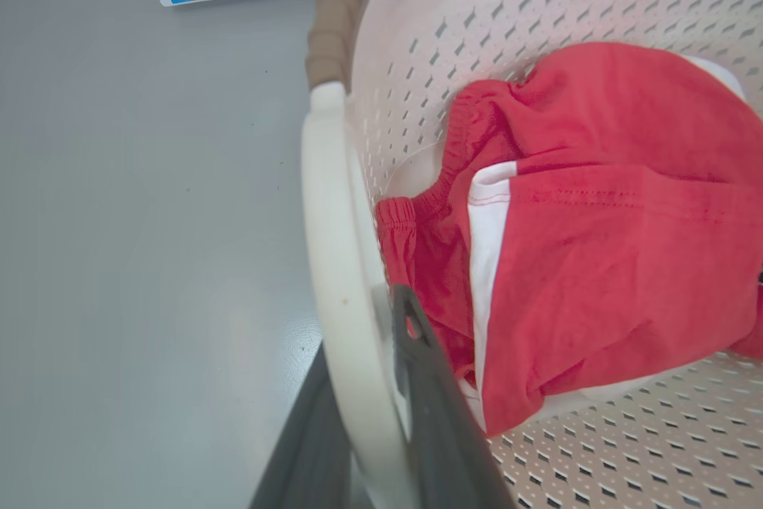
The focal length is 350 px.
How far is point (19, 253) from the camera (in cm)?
35.7
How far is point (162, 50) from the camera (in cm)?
39.5
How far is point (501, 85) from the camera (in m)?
0.155
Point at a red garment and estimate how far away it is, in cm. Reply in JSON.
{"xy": [631, 147], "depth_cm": 15.5}
